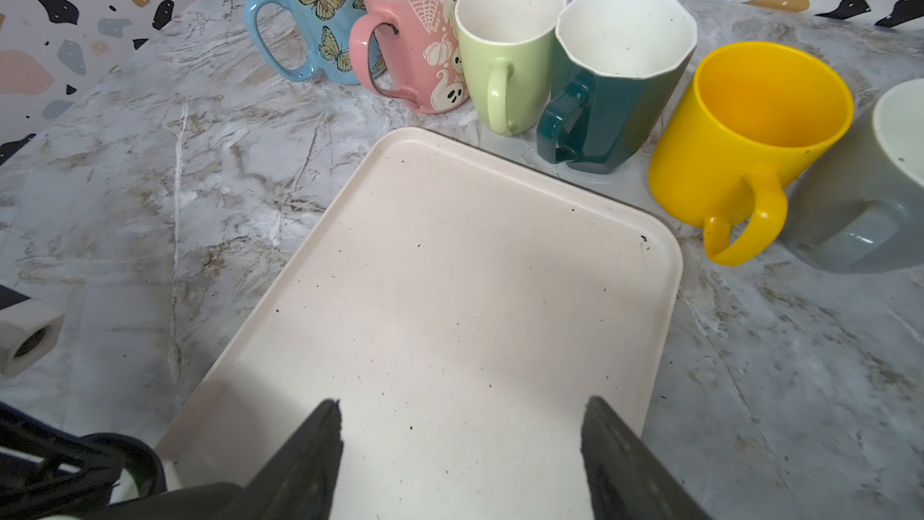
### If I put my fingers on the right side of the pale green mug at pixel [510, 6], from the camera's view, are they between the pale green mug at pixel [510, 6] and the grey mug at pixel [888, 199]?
yes

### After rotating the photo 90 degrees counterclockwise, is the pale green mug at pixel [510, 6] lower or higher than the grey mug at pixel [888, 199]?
lower

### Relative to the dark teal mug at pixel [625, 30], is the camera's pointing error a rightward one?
no

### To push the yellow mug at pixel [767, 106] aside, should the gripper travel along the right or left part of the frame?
right

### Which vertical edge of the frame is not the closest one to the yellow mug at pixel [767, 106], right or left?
left

